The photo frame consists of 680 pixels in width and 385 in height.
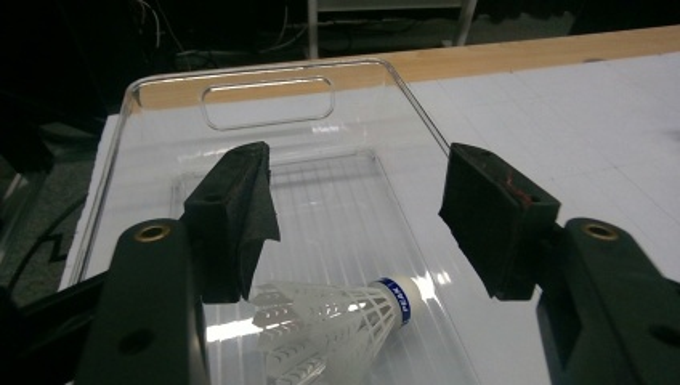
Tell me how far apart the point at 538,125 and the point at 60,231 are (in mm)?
1225

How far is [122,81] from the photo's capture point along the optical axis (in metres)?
1.281

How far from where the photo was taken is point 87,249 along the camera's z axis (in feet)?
0.419

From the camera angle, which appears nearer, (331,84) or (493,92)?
(331,84)

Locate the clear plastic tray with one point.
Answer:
(162,97)

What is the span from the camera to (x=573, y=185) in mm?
265

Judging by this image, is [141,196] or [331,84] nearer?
[141,196]

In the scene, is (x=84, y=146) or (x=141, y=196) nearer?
(x=141, y=196)

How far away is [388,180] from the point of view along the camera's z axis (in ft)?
0.855

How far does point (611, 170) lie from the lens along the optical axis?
277mm

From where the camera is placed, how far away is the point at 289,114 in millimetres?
311

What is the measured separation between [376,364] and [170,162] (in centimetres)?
20.2

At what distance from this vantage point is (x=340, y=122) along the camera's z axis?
1.002ft

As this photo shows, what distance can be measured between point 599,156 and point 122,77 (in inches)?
58.13

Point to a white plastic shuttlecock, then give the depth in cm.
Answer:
(337, 321), 14.6 cm

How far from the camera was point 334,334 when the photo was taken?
0.475 feet

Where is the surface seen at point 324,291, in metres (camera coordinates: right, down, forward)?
(-0.007, 0.043, 0.153)

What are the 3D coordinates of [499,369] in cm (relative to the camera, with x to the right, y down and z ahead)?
(8.1, 9.0, 17.6)

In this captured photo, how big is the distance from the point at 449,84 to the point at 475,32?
1.893m
